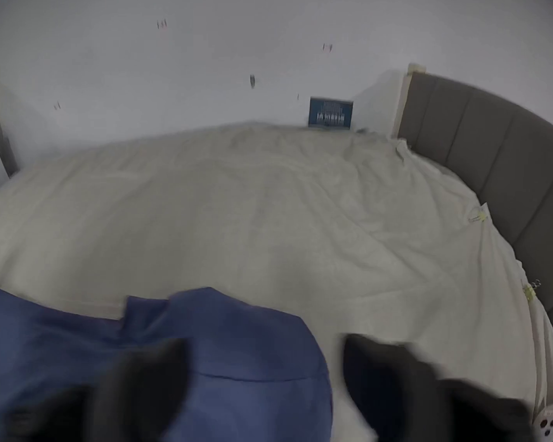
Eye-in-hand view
Along the camera's viewing axis, the spot at (349, 150) is 57.6 centimeters out.
The spot at (134, 285) sits 23.5 centimeters from the camera.
The range from the camera to the spot at (201, 286) is 24.3 centimeters.
From the camera's viewpoint, the farther of the spot at (310, 313) and the spot at (326, 200) is the spot at (326, 200).
Along the camera's viewing axis, the spot at (313, 379) is 16.9 centimeters out.
